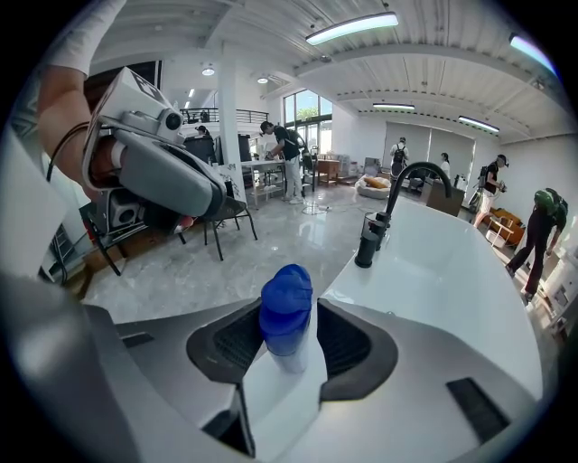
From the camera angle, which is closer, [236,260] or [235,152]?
[236,260]

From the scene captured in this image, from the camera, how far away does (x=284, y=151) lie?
2.166 m

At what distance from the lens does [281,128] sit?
6.401 feet

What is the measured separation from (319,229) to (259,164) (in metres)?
1.431

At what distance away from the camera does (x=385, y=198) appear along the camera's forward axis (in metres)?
3.006

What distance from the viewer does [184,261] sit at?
3.917 feet

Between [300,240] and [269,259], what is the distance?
0.453 m

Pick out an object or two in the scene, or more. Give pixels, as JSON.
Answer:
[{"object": "bottle", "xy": [285, 313]}]

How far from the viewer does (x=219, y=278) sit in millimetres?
1047

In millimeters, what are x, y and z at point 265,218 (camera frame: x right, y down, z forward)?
(-393, -202, 2059)

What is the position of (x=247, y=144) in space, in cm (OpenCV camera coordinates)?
(-83.8, -167.5, 228.5)

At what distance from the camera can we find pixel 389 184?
292.4 centimetres

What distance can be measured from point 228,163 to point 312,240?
5.838 ft

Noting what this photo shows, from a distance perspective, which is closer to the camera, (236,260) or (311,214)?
(236,260)

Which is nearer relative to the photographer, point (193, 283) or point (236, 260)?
point (193, 283)

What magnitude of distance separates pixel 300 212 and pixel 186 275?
1767 mm

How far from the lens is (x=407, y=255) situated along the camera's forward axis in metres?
0.865

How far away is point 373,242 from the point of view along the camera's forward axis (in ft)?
0.917
